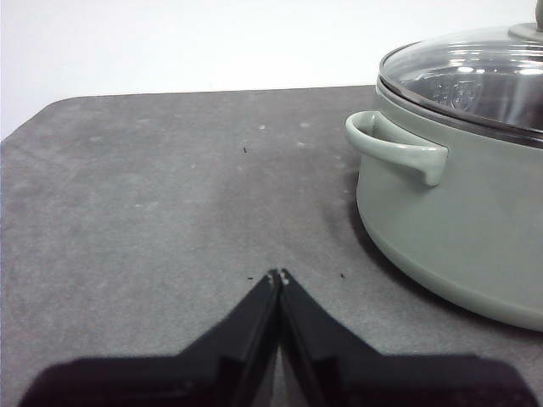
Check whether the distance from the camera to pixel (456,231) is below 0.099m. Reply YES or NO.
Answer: NO
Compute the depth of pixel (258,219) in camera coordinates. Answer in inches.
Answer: That's 14.8in.
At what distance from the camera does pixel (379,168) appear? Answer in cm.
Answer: Maybe 27.0cm.
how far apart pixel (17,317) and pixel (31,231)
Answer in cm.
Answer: Roughly 11.3cm.
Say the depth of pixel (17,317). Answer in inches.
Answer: Its depth is about 10.9in.
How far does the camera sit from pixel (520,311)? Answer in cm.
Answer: 23.0cm or so.
